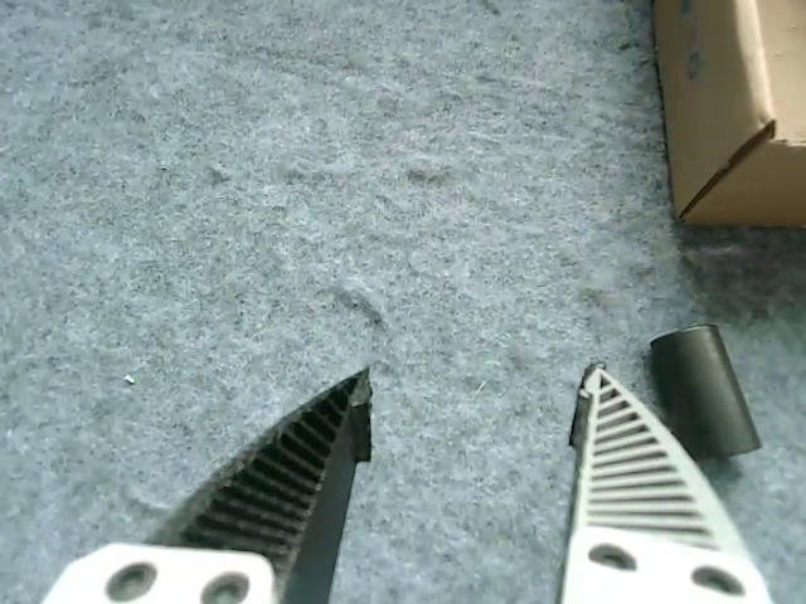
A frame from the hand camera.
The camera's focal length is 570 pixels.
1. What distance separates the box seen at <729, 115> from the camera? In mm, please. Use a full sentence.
Seen from the camera, the box seen at <729, 115> lies at a depth of 140mm.
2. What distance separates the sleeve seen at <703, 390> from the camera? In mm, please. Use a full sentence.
Seen from the camera, the sleeve seen at <703, 390> lies at a depth of 150mm.
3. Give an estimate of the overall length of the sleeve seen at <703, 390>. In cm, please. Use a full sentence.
End to end, the sleeve seen at <703, 390> spans about 3cm.
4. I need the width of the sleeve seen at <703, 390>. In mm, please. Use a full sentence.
The estimated width of the sleeve seen at <703, 390> is 21mm.
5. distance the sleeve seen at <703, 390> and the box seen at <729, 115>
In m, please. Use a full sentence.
In the real scene, the sleeve seen at <703, 390> and the box seen at <729, 115> are separated by 0.07m, point to point.
